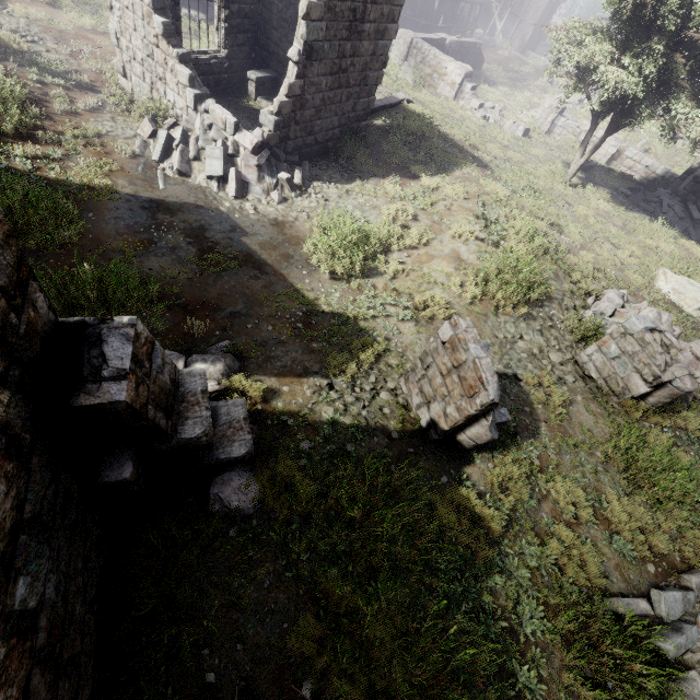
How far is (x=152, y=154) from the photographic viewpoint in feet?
31.9

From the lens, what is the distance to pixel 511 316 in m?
8.30

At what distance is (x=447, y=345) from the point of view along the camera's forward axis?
5168 mm

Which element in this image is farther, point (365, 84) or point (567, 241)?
point (567, 241)

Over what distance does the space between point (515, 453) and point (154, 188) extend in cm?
1000

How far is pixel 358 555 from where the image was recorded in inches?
168

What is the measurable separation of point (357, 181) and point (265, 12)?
25.9 feet

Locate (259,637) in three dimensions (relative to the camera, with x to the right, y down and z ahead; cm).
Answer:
(-91, 291, 354)

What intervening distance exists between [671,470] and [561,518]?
252 cm

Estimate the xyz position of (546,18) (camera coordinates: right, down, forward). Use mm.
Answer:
(27819, -47037, 49594)

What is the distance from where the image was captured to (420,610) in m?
4.05

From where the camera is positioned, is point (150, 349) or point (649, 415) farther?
point (649, 415)

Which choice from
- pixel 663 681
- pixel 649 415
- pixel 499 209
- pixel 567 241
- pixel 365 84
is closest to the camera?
pixel 663 681

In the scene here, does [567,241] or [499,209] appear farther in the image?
[567,241]

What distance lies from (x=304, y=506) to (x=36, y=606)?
261 centimetres

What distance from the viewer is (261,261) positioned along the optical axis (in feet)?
26.5

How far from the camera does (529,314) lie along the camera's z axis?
27.8 ft

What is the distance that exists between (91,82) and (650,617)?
18.8 m

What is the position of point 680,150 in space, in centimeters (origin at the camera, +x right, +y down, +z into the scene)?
(2586, -1560, 2736)

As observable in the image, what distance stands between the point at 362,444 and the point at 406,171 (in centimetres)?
1084

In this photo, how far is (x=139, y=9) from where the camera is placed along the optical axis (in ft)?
31.1

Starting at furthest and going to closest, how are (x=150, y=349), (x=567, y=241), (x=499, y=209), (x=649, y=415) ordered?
(x=567, y=241) > (x=499, y=209) > (x=649, y=415) > (x=150, y=349)

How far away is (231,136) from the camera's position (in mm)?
10008
